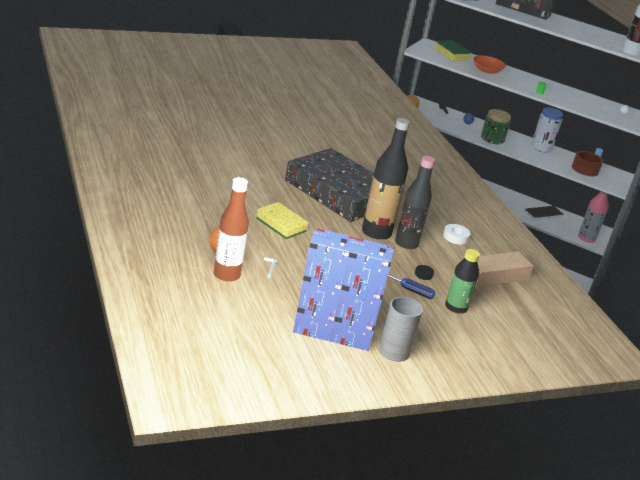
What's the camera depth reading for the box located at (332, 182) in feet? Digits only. 7.7
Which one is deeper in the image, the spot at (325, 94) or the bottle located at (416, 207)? spot at (325, 94)
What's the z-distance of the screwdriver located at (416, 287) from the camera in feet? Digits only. 6.8
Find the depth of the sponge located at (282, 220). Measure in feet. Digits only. 7.3
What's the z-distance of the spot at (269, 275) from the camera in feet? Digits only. 6.7
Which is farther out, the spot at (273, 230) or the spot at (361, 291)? spot at (273, 230)
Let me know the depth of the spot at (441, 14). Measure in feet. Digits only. 19.6
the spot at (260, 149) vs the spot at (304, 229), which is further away spot at (260, 149)
